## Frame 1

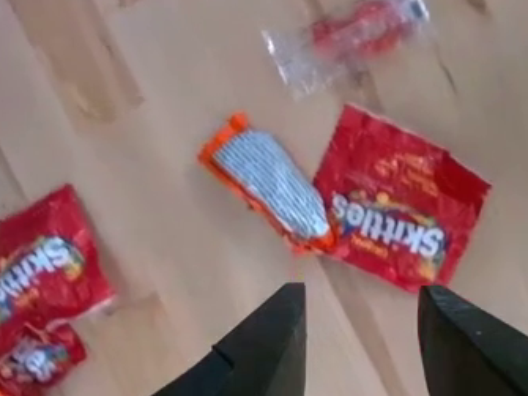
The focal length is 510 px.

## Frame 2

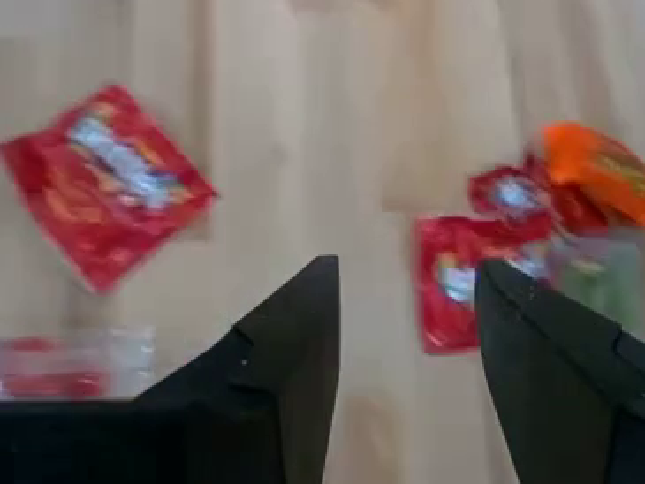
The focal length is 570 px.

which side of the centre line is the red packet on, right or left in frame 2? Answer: left
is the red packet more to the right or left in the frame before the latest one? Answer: right
